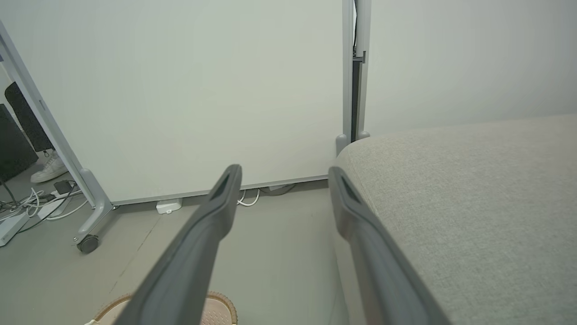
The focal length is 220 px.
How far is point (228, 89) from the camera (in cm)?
67.3
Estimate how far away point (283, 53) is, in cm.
63.1
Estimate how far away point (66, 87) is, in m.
0.644
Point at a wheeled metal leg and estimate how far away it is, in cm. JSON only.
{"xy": [84, 240], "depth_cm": 73.0}
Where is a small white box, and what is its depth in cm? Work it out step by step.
Location: (167, 206)
Edges: (156, 208), (181, 205)
Apparent size = sqrt((181 - 156)^2 + (208 - 205)^2) = 25 px
Real size ≈ 9.6 cm
Depth = focal length * real size / apparent size = 220 * 9.6 / 25 = 84.5 cm
